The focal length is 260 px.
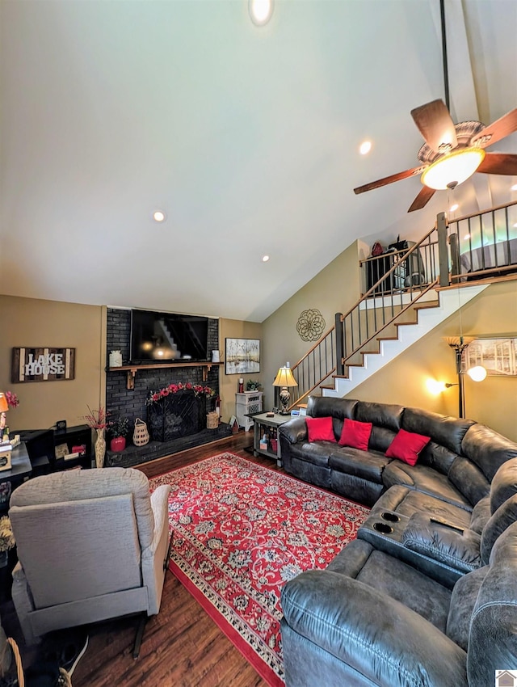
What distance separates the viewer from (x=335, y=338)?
15.3ft

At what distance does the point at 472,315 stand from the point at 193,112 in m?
3.80

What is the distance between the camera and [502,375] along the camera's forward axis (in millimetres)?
3096

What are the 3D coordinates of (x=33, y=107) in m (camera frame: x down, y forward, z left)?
(-1.76, 1.98, 1.68)

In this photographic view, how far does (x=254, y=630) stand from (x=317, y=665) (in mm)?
813

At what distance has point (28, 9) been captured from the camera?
159 centimetres

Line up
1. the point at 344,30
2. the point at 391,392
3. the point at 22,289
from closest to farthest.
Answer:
the point at 344,30 < the point at 22,289 < the point at 391,392

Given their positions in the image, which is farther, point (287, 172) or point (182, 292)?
point (182, 292)

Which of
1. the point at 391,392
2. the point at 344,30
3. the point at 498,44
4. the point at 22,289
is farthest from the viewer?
the point at 391,392

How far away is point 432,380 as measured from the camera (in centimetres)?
368

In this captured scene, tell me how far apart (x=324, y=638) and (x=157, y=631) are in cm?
123

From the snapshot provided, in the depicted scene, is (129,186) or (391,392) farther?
(391,392)

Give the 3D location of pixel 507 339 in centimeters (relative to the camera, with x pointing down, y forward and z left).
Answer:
(-5, 306, -288)

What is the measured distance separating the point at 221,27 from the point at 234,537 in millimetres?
4037

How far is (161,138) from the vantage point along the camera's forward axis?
245 cm

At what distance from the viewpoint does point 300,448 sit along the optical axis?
3.48 meters

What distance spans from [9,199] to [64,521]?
111 inches

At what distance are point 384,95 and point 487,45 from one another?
0.97 metres

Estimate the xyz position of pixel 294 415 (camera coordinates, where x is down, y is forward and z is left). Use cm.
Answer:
(118, 437, -59)

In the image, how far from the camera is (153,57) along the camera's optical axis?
1.96 metres

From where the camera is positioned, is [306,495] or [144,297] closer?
[306,495]

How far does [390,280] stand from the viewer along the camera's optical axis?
15.4ft

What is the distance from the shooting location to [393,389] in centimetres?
407
